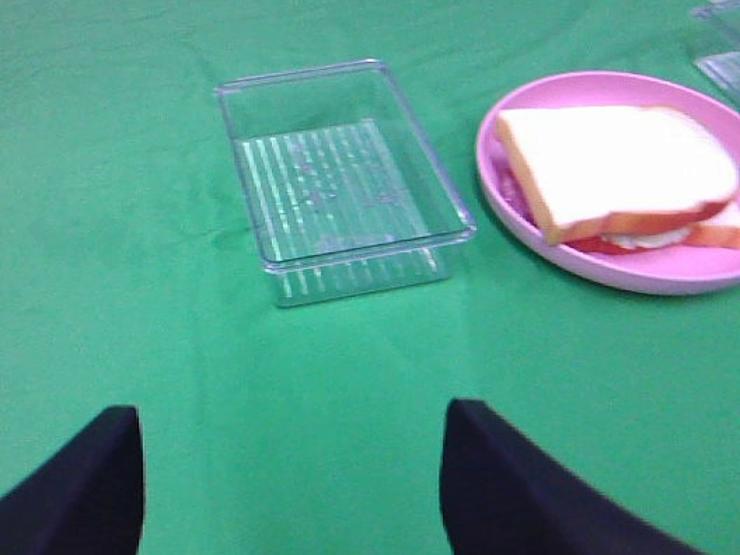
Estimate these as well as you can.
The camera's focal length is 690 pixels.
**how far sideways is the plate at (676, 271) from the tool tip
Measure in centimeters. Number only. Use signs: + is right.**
25

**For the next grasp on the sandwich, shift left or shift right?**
right

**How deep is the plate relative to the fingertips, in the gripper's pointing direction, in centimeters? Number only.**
31

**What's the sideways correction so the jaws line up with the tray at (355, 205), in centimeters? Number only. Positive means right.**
5

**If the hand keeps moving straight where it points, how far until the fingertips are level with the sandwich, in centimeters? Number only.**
34

